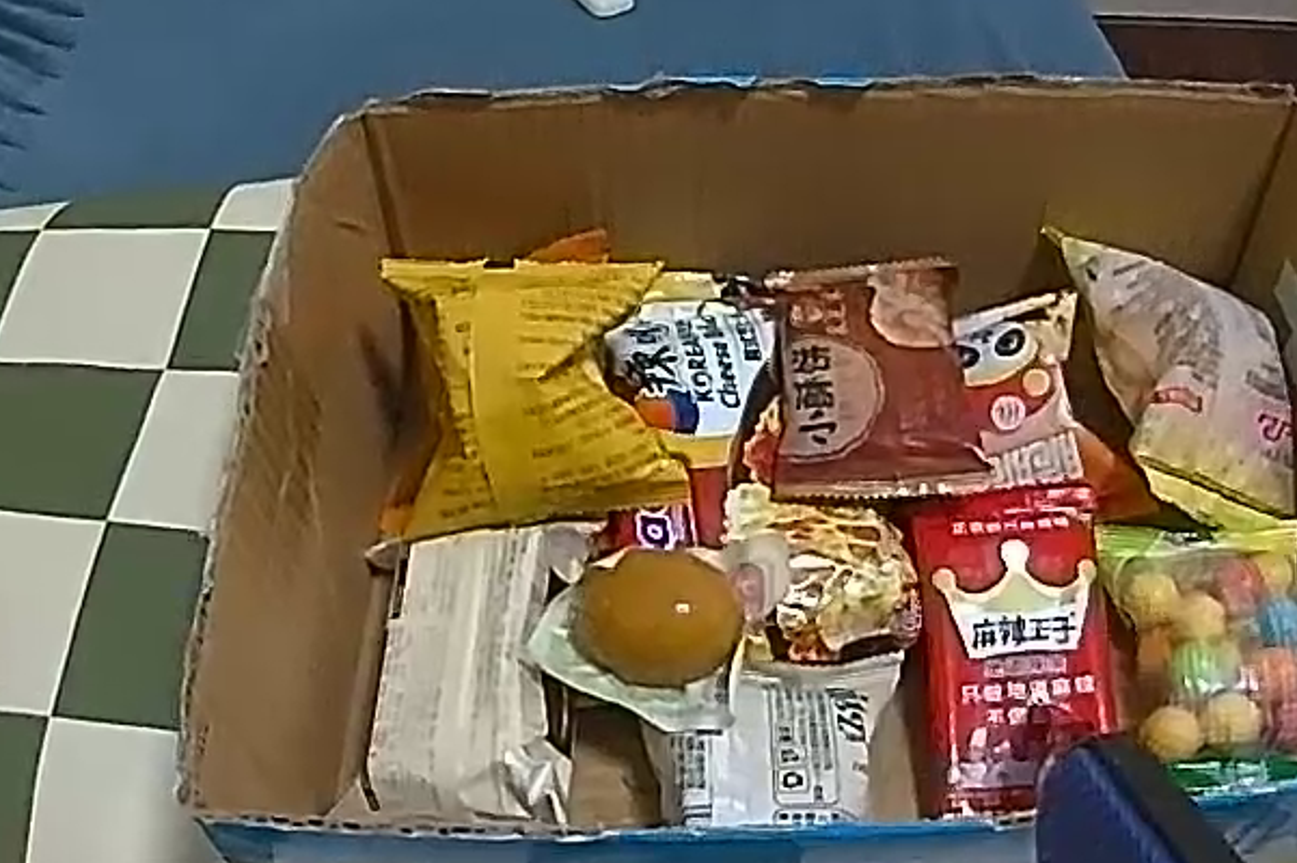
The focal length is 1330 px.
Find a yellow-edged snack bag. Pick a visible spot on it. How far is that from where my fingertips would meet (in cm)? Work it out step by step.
Where the fingertips would meet: at (492, 694), depth ≈ 13.1 cm
Yellow-edged snack bag: at (536, 441), depth ≈ 37.9 cm
Ahead = object depth − fingertip depth = 37.9 − 13.1 = 24.8 cm
Right of the fingertips ≈ 1.2 cm
Down from the fingertips ≈ -0.8 cm
Total distance = √(ahead² + right² + down²) = √(24.8² + 1.2² + (-0.8)²) = 24.8 cm
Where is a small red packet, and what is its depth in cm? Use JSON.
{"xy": [1015, 598], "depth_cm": 37.1}
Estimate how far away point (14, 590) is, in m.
0.434
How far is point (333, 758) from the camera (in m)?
0.375
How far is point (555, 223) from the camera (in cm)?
46.5
